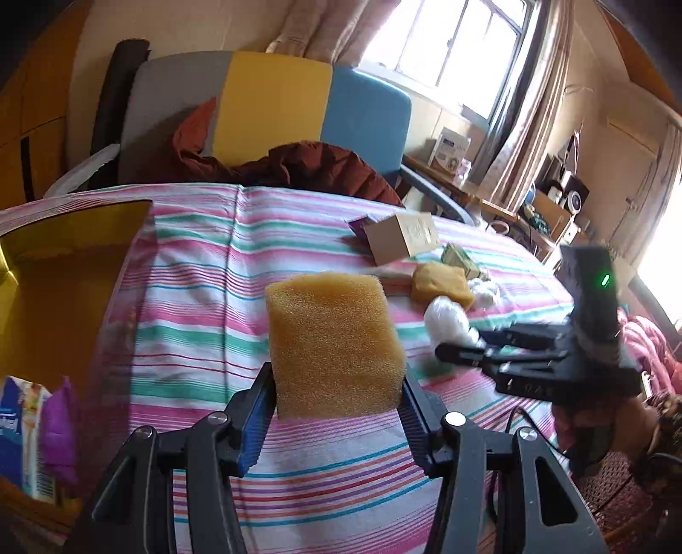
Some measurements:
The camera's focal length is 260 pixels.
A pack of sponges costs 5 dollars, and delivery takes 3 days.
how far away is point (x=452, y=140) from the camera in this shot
1.037 m
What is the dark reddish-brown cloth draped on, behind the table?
The multicoloured chair or seat
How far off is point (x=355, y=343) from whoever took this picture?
0.103 m
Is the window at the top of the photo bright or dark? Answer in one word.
Bright
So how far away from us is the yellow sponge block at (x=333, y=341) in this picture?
0.103 m
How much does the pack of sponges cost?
5 dollars
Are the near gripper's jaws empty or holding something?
They are holding a tan, spongy block.
